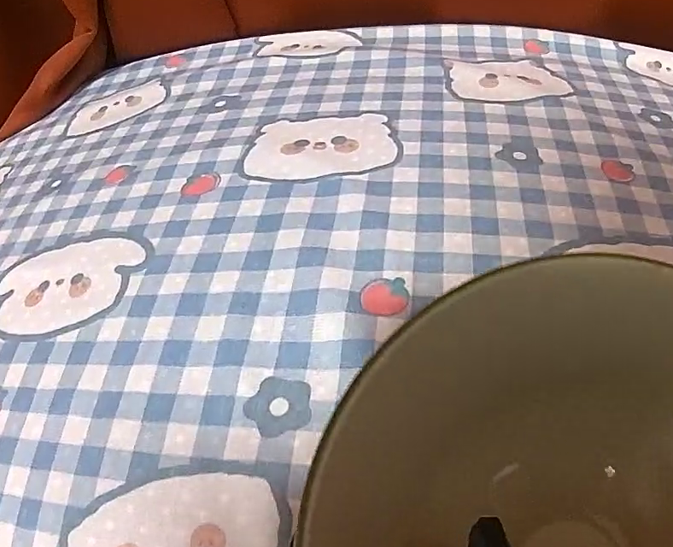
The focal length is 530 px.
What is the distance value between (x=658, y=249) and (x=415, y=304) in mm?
143

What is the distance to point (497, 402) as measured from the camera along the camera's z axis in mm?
114

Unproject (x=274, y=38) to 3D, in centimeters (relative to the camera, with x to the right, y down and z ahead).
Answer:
(-6.5, -23.6, 48.4)

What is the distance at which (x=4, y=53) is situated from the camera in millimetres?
480

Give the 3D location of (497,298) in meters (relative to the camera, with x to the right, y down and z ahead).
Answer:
(0.034, 0.005, 0.108)

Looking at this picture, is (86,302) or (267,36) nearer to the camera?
(86,302)

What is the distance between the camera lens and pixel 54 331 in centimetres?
26.5

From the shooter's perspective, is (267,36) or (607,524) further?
(267,36)

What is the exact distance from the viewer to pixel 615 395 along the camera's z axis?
0.374 feet

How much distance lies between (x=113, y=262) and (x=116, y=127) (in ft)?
0.59

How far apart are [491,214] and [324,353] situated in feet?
0.40

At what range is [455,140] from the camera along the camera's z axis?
0.33m

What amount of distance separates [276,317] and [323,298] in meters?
0.02

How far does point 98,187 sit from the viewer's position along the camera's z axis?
353mm

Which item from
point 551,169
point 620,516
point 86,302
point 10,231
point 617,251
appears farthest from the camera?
point 10,231

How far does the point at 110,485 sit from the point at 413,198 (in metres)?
0.21

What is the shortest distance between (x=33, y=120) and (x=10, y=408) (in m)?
0.36

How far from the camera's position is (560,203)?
0.28 meters

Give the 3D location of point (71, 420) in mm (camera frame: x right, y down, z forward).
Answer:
(-130, 63, 224)

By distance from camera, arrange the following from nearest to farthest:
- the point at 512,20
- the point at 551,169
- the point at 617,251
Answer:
the point at 617,251 < the point at 551,169 < the point at 512,20

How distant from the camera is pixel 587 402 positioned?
0.12 m

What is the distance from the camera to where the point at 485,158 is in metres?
0.31
